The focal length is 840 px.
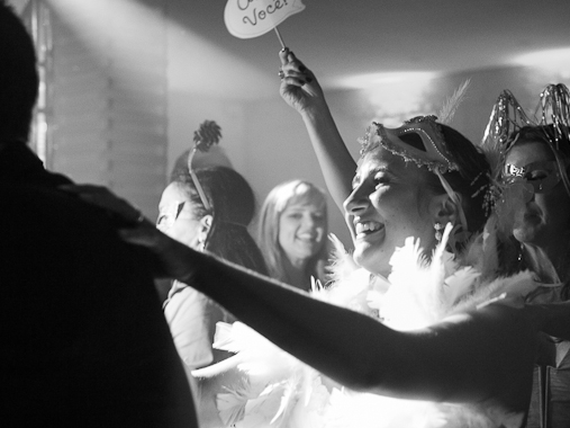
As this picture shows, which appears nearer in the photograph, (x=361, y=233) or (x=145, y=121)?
(x=361, y=233)

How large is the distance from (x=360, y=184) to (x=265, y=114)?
1.11 meters

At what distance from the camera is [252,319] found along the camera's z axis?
836mm

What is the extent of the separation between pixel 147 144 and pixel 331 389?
2203mm

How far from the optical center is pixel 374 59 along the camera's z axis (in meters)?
5.21

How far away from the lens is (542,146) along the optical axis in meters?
1.90

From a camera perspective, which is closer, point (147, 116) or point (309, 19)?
point (147, 116)

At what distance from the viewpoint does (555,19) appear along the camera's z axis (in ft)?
21.7

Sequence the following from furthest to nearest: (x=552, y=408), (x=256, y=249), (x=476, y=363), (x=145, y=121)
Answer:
(x=145, y=121) → (x=256, y=249) → (x=552, y=408) → (x=476, y=363)

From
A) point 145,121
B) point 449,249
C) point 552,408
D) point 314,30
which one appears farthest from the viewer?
point 314,30

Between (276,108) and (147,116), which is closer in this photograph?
(276,108)

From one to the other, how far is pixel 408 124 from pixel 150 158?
2062mm

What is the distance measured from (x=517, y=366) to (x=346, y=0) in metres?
4.68

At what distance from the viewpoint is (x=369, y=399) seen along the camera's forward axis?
53.4 inches

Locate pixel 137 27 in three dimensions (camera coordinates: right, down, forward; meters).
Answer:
(-0.61, -0.77, 3.44)

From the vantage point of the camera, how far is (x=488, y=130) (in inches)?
76.4

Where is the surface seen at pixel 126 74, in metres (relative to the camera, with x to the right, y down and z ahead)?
(-0.65, -0.57, 3.41)

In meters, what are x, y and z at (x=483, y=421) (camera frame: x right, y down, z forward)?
(0.28, 0.29, 1.20)

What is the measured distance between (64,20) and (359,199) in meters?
2.41

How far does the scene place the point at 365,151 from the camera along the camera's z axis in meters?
1.58

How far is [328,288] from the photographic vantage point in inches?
67.2

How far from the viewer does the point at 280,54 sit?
5.74 ft

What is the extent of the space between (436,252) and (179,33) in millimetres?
4695
